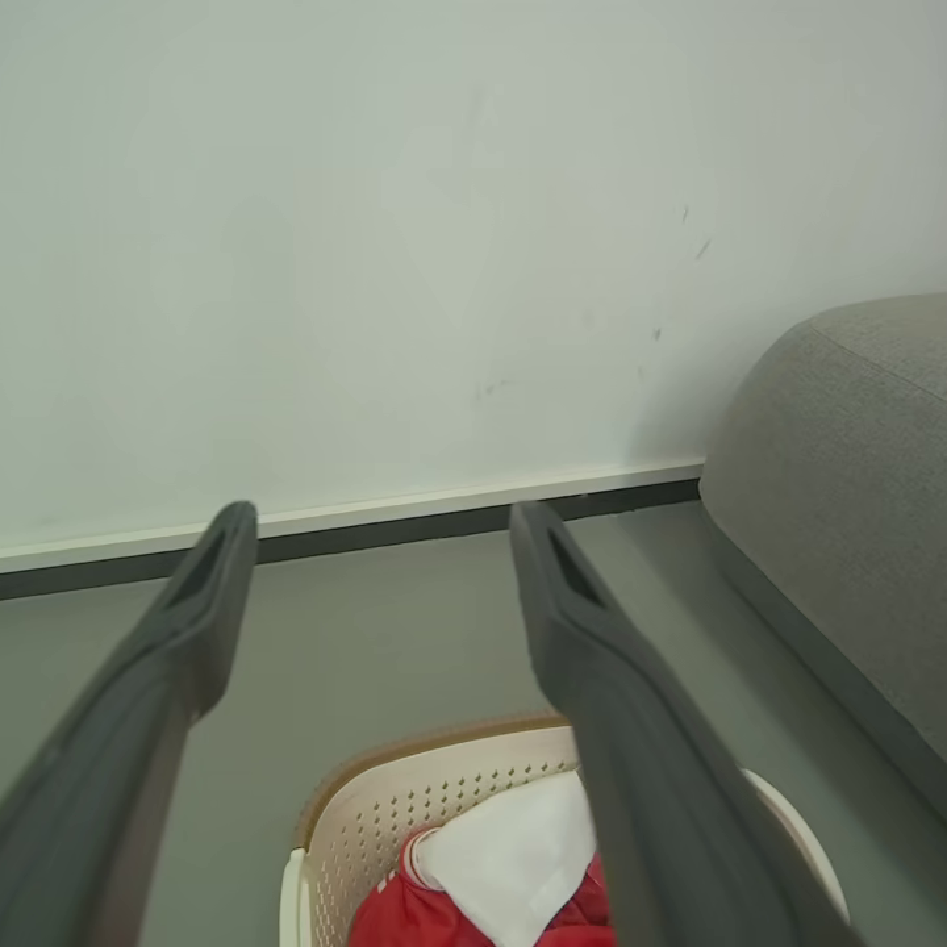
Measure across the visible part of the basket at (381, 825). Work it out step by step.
True size ≈ 19.7 cm
Endpoints: (280, 904), (522, 717)
Size in pixels = √((522 - 280)² + (904 - 717)²) = 306 px
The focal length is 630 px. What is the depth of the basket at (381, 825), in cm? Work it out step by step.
Distance from the camera = focal length · true size / size in pixels = 630 · 19.7 / 306 = 40.6 cm
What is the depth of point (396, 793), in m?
0.44
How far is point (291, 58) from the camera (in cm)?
48.6
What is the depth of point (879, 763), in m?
0.57
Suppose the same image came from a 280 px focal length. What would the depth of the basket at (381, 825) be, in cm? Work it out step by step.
Distance from the camera = focal length · true size / size in pixels = 280 · 19.7 / 306 = 18.0 cm
